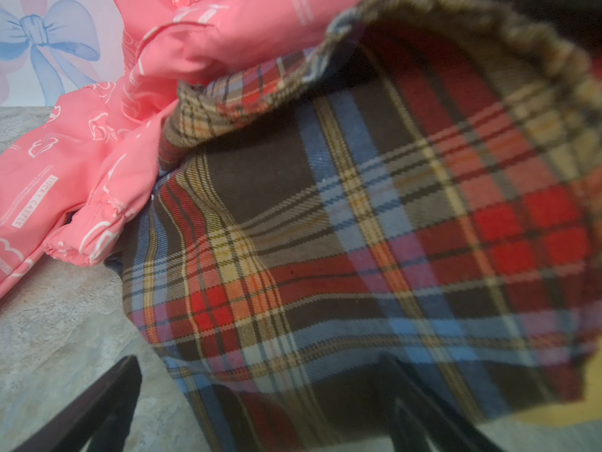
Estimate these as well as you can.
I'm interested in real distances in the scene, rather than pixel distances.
Going straight from the spot at (491, 142) to the spot at (474, 42) covers 2.3 centimetres.
The distance from the spot at (71, 158) to the spot at (376, 164) is 23.2 centimetres.
Of the two, the spot at (474, 42) and the spot at (71, 158), the farther is the spot at (71, 158).
Between the spot at (351, 412) and the spot at (75, 382), the one closer to the camera is the spot at (351, 412).
The depth of the spot at (376, 164) is 8.0 centimetres.
From the lens, the spot at (491, 142) is about 7.1 centimetres away.
In camera coordinates, the spot at (270, 39) has a depth of 10.6 centimetres.
Measured point to point, the spot at (351, 412) and the spot at (270, 39) are 14.7 centimetres apart.
